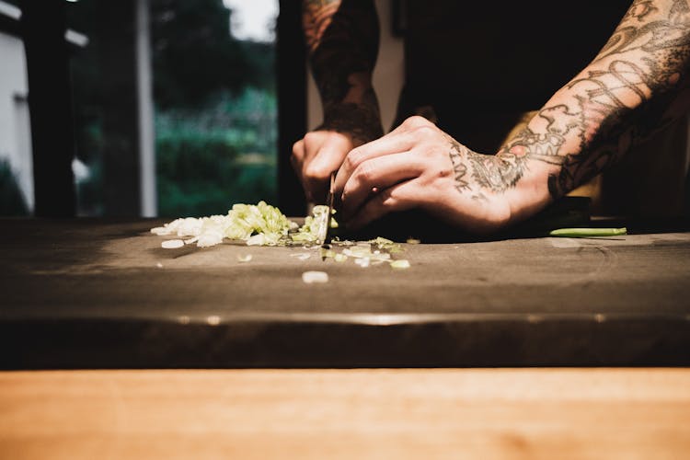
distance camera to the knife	555 millimetres
